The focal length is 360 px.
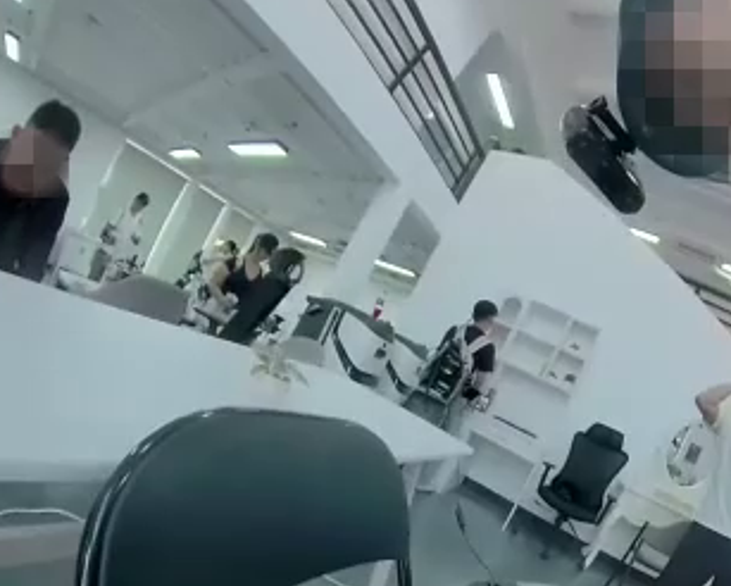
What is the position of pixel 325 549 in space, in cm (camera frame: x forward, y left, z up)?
(24.8, 4.5, -19.8)

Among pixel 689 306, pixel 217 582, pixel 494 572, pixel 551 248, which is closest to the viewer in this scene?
pixel 217 582

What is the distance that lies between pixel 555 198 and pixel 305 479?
3134mm

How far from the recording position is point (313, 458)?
0.897 feet

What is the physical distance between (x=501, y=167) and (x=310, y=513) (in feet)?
11.393

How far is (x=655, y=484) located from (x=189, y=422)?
2508mm

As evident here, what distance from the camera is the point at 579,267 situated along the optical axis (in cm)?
242.2

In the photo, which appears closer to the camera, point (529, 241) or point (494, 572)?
point (494, 572)

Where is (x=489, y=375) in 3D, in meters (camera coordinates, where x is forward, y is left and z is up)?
(2.357, -0.842, -0.546)

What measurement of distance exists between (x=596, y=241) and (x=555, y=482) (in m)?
1.832

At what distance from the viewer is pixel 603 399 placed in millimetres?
1955

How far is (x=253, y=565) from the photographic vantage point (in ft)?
0.711

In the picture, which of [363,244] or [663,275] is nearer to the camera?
[663,275]

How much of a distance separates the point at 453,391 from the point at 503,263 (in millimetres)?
1232

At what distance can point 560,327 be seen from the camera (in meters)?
2.328

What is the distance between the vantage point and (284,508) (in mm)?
245

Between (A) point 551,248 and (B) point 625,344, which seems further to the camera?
(A) point 551,248

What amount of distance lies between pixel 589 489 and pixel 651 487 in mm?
419

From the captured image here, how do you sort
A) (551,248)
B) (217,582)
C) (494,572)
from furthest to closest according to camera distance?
(551,248) → (494,572) → (217,582)

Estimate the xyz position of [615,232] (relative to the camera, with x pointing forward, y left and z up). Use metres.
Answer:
(2.362, -1.797, 0.575)

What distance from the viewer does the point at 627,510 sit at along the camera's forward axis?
1.522 metres

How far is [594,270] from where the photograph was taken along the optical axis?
7.694ft

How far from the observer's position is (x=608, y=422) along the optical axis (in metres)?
1.872
